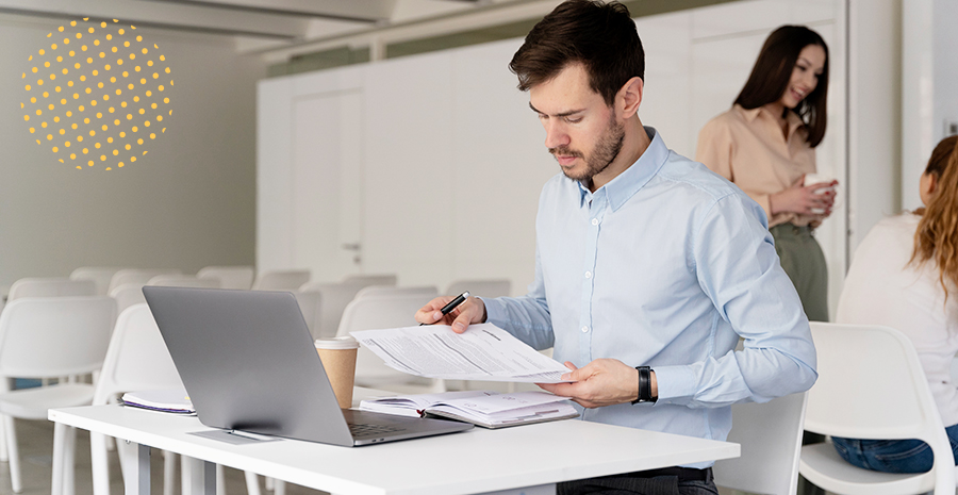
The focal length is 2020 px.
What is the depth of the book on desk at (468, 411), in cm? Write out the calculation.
Edge pixels: (359, 407), (577, 411)
Real size ≈ 37.1 cm
Size in pixels = √((577 − 359)² + (411 − 407)²) = 218 px
Depth = focal length × real size ÷ size in pixels = 2020 × 37.1 ÷ 218 = 343.8 cm
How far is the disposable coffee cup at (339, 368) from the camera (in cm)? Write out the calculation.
Edge pixels: (323, 337), (350, 408)
Real size ≈ 13.0 cm
Size in pixels = √((350 − 323)² + (408 − 337)²) = 76 px
Depth = focal length × real size ÷ size in pixels = 2020 × 13.0 ÷ 76 = 345.5 cm
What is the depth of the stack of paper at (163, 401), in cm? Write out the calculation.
Edge pixels: (121, 398), (193, 406)
Real size ≈ 12.7 cm
Size in pixels = √((193 − 121)² + (406 − 398)²) = 72 px
Depth = focal length × real size ÷ size in pixels = 2020 × 12.7 ÷ 72 = 356.3 cm
